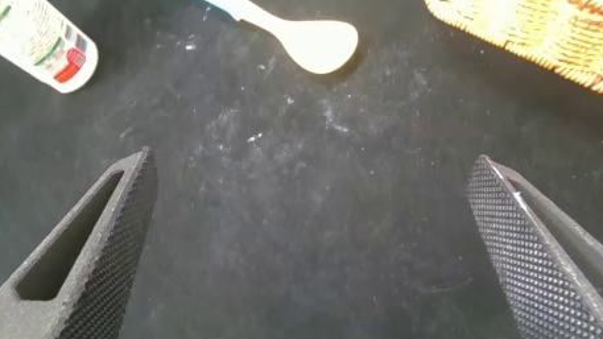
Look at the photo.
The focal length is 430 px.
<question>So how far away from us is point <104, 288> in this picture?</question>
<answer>Approximately 3.4 inches</answer>
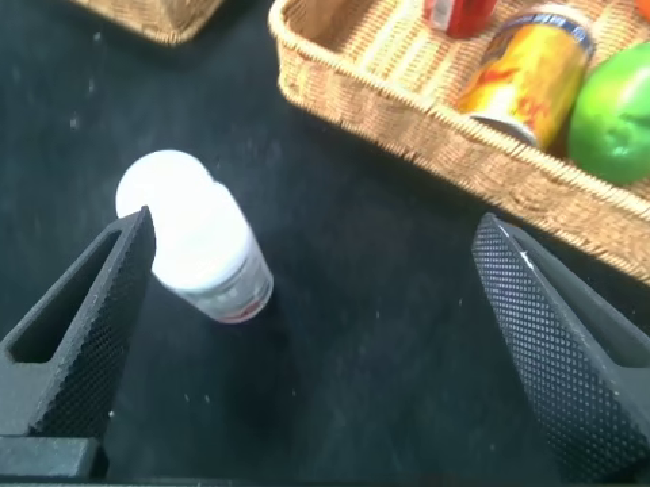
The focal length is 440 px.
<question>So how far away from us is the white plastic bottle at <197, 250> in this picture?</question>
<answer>Approximately 7.3 inches</answer>
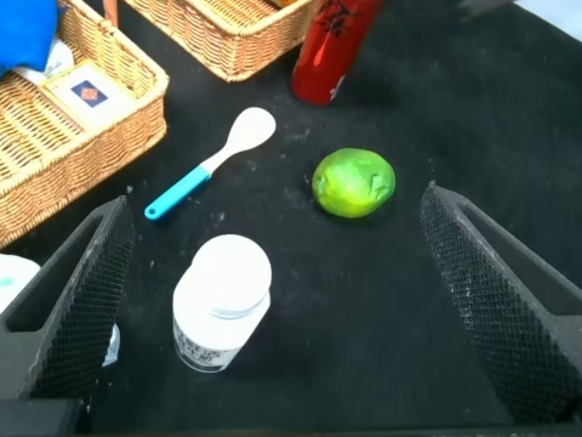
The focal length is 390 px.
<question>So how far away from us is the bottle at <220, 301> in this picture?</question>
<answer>Approximately 7.3 inches</answer>
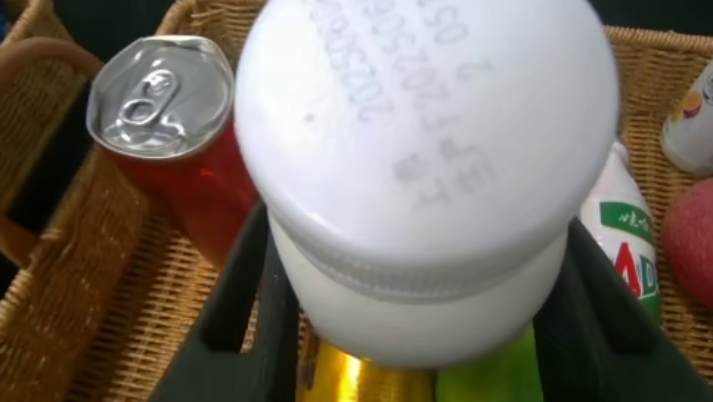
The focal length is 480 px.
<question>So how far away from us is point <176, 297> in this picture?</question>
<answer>Approximately 11.4 inches</answer>
